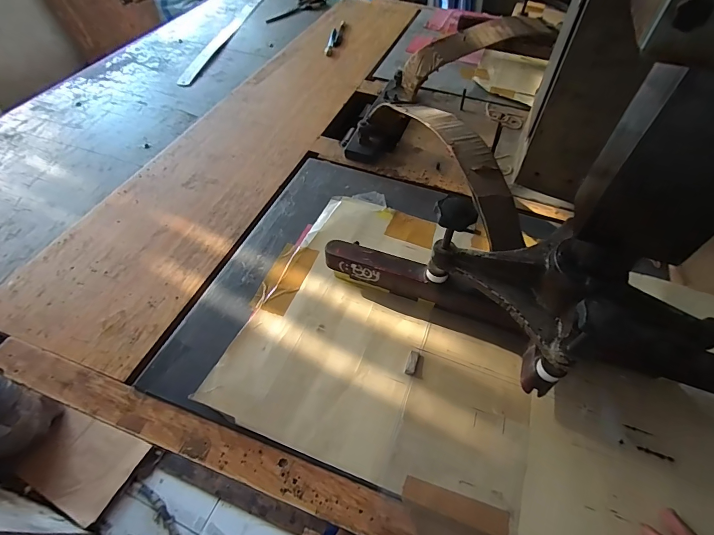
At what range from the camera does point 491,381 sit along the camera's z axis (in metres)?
0.375

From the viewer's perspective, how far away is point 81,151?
64.2 cm

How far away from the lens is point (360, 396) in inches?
14.68

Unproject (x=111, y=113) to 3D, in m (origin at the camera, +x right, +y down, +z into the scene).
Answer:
(-0.447, -0.285, 0.708)

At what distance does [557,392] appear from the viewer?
0.369 metres

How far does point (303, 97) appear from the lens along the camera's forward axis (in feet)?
2.368

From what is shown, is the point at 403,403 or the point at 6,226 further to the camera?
the point at 6,226

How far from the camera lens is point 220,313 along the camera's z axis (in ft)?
1.428

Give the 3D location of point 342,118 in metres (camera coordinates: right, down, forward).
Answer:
(-0.024, -0.277, 0.682)

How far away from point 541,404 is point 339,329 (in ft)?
0.735

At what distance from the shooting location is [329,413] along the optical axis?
36.4 cm

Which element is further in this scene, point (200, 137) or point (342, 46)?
point (342, 46)

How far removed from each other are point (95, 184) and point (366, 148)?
0.420m

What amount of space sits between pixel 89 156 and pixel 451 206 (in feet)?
2.048

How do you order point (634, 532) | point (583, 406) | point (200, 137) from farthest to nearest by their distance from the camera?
point (200, 137), point (583, 406), point (634, 532)

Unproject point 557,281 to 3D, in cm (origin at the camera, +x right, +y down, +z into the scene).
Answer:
(17.1, 1.2, 30.0)

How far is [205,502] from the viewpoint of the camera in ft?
3.525

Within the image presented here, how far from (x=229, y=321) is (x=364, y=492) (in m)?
0.225

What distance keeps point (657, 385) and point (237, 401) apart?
43.0cm

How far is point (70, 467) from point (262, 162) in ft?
3.735

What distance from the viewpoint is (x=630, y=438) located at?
0.340 m

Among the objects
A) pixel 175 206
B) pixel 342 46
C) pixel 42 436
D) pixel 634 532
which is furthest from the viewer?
pixel 42 436
